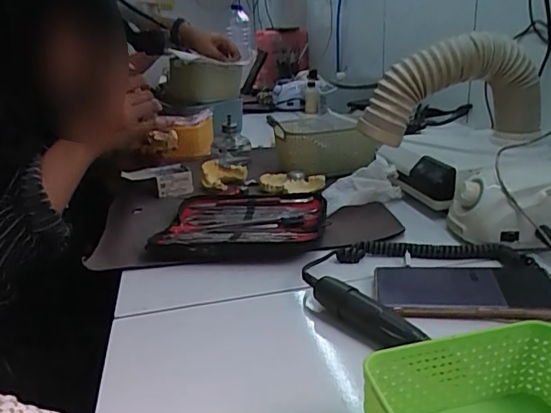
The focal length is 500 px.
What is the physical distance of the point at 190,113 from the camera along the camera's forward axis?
0.99 meters

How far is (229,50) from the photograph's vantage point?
3.509ft

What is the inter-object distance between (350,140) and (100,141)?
40.8cm

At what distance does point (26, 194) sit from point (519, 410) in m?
0.55

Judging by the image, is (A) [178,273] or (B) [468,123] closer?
(A) [178,273]

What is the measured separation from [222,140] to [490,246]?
52.4 cm

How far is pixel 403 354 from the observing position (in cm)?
29.2

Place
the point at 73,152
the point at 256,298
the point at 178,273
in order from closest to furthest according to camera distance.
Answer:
the point at 256,298, the point at 178,273, the point at 73,152

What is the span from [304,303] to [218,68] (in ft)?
2.41

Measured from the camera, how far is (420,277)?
0.47m

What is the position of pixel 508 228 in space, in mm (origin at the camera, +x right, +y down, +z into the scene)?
(248, 23, 521)

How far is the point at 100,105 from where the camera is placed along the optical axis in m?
0.74

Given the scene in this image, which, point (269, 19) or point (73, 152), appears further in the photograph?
point (269, 19)

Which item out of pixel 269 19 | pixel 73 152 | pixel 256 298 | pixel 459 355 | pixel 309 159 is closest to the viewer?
pixel 459 355

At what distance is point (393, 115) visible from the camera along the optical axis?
1.974 ft

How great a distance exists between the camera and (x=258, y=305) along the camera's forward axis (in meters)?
0.48

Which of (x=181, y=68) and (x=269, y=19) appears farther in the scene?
(x=269, y=19)

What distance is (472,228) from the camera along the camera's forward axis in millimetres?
537

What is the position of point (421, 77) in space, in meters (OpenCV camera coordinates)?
(0.175, -0.154, 0.591)

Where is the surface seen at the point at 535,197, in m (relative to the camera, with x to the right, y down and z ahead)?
(0.275, -0.010, 0.515)

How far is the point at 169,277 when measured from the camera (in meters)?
0.56

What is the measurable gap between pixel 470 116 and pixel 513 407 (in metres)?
0.64

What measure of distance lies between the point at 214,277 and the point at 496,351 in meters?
0.32
